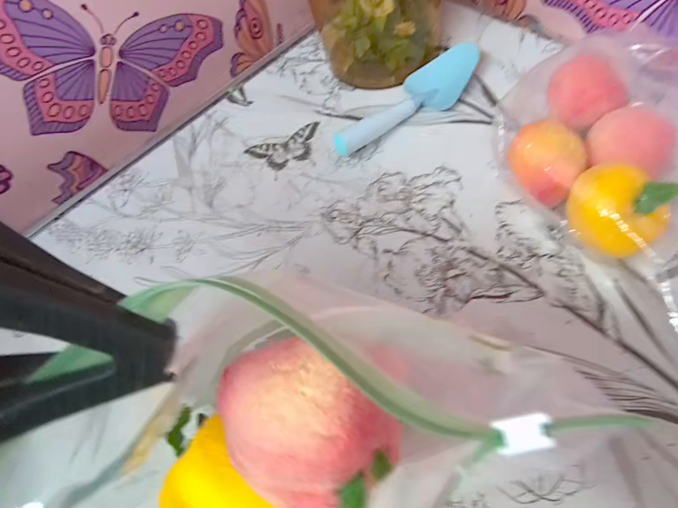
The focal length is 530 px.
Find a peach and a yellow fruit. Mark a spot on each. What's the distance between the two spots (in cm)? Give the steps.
Peach: pixel (545, 156), depth: about 44.3 cm
Yellow fruit: pixel (609, 225), depth: about 40.8 cm
Gap in the image plane: about 6.7 cm
Depth gap = 44.3 - 40.8 = 3.5 cm
Total distance = sqrt(gap in the image plane^2 + depth gap^2) = sqrt(6.7^2 + 3.5^2) = 7.6 cm
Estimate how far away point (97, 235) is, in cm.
57.7
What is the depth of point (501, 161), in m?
0.533
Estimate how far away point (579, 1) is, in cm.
61.4
